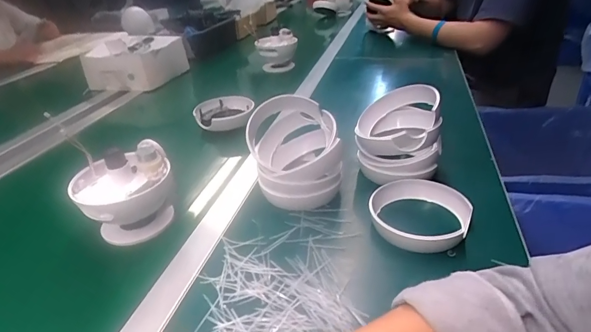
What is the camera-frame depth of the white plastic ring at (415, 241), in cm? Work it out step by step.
Edges: (369, 209), (473, 209)
Real size across the view ≈ 12.8 cm
Apparent size = 473 - 369 = 104 px
Focal length ≈ 380 px
Depth = focal length · real size / apparent size = 380 · 12.8 / 104 = 46.8 cm
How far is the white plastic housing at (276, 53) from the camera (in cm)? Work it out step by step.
Edges: (282, 28), (282, 72)
Real size across the view ≈ 12.1 cm
Apparent size = 72 - 28 = 44 px
Depth = focal length · real size / apparent size = 380 · 12.1 / 44 = 104.5 cm
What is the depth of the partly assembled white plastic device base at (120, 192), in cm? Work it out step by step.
Edges: (77, 206), (164, 150)
Real size across the view ≈ 13.2 cm
Apparent size = √((164 - 77)² + (206 - 150)²) = 103 px
Depth = focal length · real size / apparent size = 380 · 13.2 / 103 = 48.7 cm
